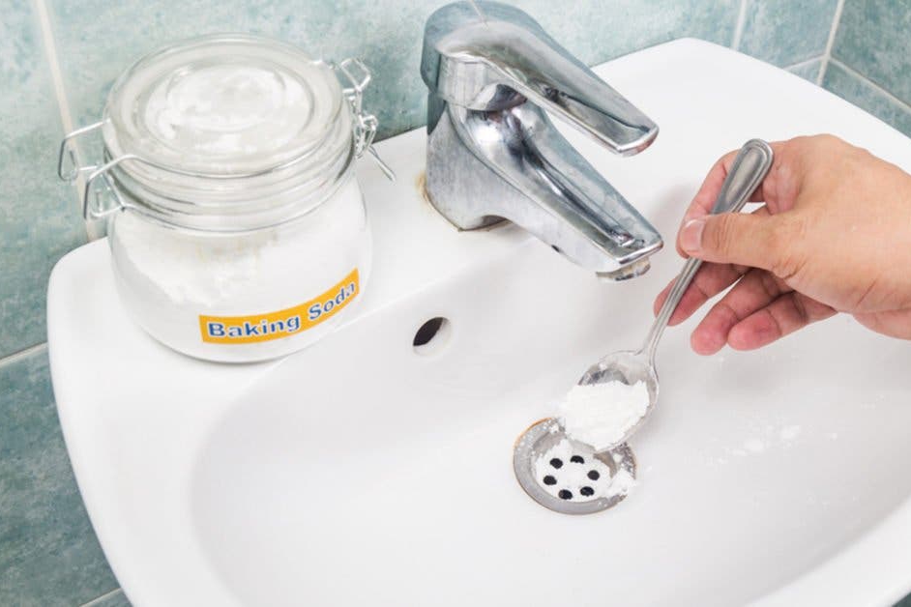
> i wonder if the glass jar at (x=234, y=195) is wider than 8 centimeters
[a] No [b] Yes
b
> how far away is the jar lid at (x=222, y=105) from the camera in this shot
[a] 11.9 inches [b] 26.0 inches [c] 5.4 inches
b
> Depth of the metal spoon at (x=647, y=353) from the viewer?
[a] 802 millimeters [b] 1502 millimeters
a
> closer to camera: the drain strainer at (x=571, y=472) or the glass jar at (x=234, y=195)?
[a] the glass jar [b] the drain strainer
a
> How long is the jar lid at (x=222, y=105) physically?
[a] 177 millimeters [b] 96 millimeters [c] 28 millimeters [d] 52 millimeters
b
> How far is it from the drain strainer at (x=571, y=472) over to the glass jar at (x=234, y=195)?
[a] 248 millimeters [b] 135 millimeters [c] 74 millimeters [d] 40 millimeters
a
